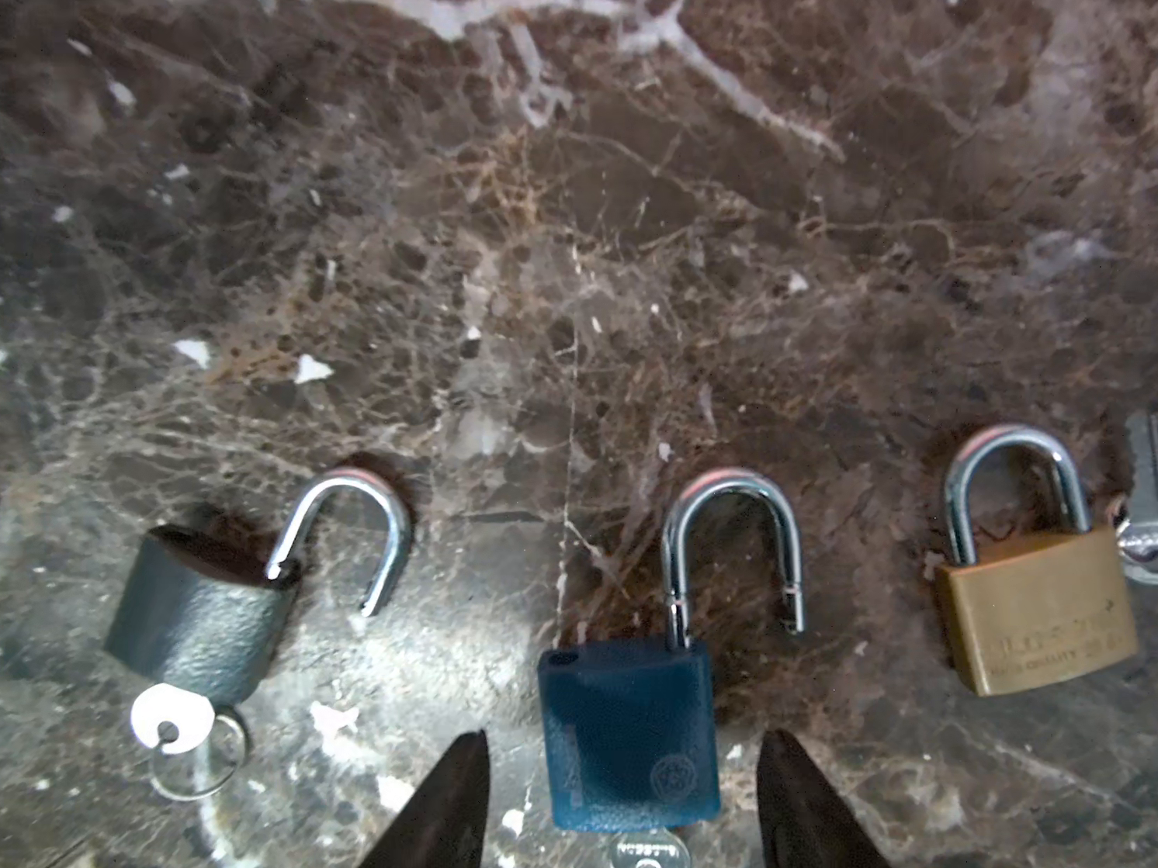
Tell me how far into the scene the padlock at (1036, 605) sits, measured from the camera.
about 10.9 centimetres
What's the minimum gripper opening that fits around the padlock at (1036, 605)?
about 3.6 centimetres
